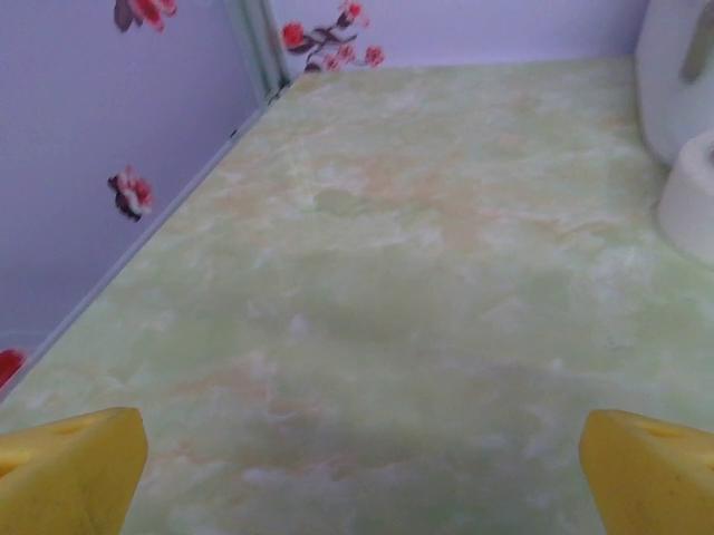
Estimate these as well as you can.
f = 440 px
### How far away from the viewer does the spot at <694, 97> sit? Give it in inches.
8.6 in

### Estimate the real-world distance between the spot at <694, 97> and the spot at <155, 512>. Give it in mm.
306 mm

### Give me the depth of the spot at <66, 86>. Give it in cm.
29.6 cm

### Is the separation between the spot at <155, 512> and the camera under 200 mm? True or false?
True

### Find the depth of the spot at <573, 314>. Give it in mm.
190 mm

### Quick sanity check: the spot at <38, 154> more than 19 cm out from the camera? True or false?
True

